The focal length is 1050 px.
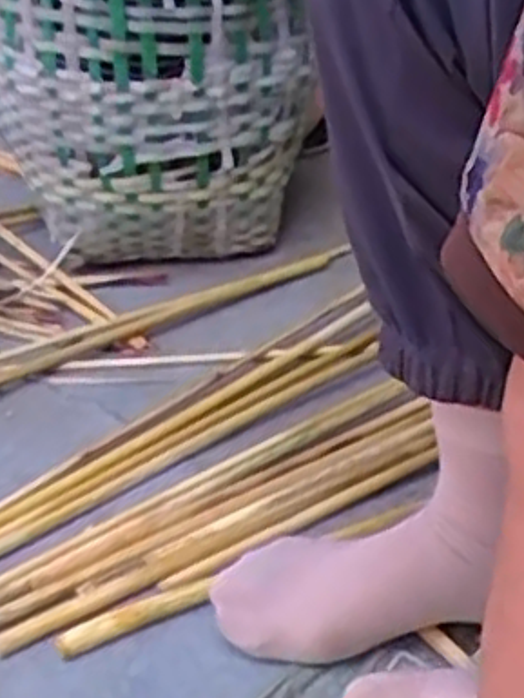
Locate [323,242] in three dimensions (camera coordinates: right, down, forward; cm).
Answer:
(5.9, -10.2, 100.0)

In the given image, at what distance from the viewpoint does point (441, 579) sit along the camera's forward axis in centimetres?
52.9

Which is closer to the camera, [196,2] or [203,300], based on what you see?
[196,2]

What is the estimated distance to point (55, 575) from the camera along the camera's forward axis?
596mm

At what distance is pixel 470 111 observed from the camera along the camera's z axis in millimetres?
369

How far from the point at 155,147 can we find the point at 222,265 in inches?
5.18

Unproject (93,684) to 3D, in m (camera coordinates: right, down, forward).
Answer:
(-0.087, 0.173, 0.543)

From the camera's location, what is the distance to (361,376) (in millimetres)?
760

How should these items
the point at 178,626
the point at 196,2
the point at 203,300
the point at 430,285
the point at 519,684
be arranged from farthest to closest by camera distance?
the point at 203,300 → the point at 196,2 → the point at 178,626 → the point at 430,285 → the point at 519,684

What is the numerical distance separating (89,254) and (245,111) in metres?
0.184

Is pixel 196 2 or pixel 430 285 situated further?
pixel 196 2

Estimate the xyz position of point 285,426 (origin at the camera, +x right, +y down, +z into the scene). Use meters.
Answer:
(0.016, 0.053, 0.713)

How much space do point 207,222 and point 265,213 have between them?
0.056 m

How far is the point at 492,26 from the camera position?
1.150 ft

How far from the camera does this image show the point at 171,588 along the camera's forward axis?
58.2 cm

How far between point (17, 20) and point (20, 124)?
0.084m

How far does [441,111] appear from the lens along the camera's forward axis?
374mm

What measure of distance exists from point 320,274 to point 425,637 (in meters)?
0.422

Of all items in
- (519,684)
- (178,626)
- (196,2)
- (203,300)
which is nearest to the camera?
(519,684)

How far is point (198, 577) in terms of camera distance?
1.932 ft

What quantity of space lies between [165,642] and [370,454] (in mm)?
191

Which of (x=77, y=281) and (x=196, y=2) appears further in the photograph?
(x=77, y=281)

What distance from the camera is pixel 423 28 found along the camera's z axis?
36.1cm
